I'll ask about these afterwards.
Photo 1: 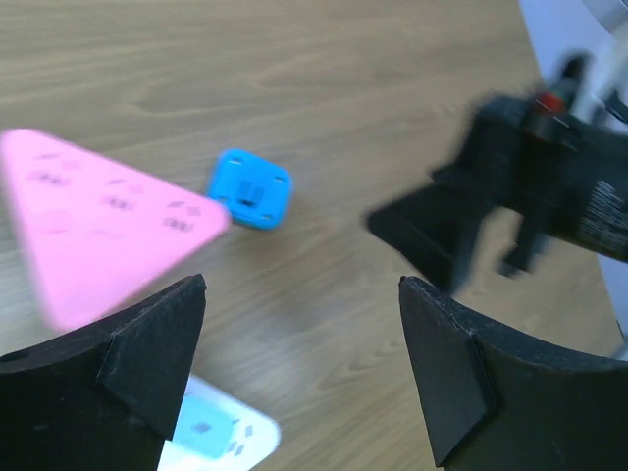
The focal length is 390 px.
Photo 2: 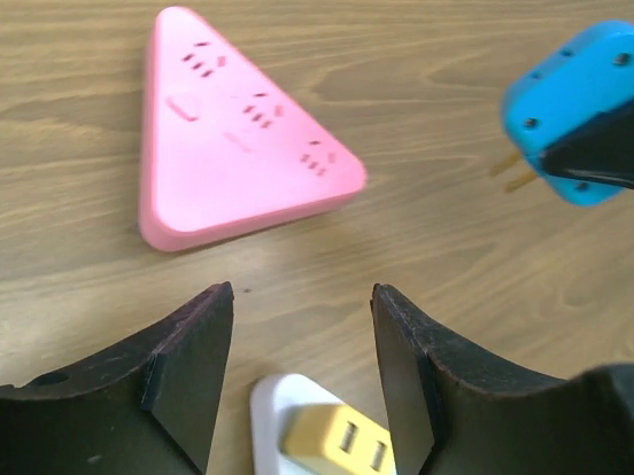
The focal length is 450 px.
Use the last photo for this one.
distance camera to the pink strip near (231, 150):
9.3 inches
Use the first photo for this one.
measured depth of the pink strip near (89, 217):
9.7 inches
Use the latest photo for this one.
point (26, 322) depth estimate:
8.6 inches
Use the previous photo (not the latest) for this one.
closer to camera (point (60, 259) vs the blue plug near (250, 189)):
point (60, 259)
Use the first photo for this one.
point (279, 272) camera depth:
13.5 inches
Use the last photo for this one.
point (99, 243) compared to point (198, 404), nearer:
point (198, 404)
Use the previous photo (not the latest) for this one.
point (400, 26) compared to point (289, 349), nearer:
point (289, 349)
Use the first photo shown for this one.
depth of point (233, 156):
12.5 inches
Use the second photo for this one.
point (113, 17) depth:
10.4 inches
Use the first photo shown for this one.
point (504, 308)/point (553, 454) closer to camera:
point (553, 454)
